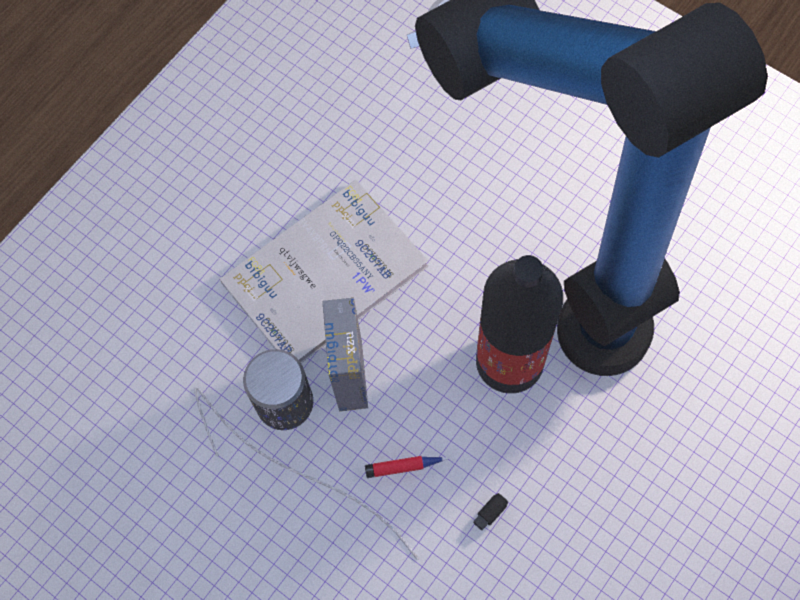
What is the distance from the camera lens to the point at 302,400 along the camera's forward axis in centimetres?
136.9

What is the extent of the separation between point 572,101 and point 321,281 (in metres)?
0.441

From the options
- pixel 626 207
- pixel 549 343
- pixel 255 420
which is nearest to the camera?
pixel 626 207

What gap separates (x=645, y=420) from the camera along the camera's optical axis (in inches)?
56.26

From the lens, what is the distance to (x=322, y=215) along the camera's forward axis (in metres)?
1.522

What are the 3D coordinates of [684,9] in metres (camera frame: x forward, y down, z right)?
(2.602, -0.665, 0.651)

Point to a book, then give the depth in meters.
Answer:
[322, 269], 1.494 meters

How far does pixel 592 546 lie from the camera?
1375mm

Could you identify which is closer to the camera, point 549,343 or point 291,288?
point 549,343

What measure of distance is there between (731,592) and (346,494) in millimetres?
475

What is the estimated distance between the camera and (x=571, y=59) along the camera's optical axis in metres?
0.994

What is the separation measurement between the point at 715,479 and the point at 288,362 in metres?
0.543

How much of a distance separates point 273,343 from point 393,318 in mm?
160

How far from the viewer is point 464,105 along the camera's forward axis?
1597 mm

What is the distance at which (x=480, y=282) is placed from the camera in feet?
4.926

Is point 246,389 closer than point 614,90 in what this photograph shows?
No

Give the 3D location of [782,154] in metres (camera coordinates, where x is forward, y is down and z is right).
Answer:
(1.556, -0.199, 0.524)

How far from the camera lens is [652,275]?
122.5 centimetres
